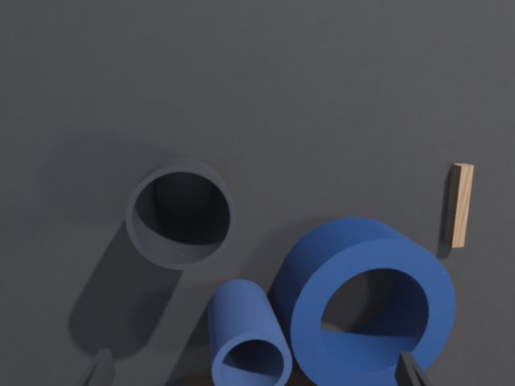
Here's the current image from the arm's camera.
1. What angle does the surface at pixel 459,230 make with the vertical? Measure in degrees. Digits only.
90
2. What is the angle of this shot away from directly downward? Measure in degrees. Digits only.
16
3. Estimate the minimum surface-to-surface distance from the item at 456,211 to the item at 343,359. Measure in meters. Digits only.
0.03
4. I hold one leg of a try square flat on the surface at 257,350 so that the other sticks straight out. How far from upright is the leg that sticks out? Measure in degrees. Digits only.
89
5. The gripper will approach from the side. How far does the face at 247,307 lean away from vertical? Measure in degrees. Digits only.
1
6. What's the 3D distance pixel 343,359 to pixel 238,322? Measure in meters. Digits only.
0.09
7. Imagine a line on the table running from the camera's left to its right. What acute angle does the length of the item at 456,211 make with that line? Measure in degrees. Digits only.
90
